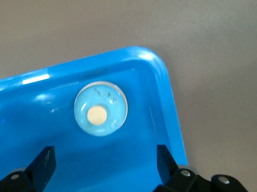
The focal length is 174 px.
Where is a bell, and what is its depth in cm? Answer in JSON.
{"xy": [100, 114], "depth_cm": 17.6}
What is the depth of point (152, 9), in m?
0.207
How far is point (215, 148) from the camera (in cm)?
21.9
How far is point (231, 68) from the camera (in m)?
0.210
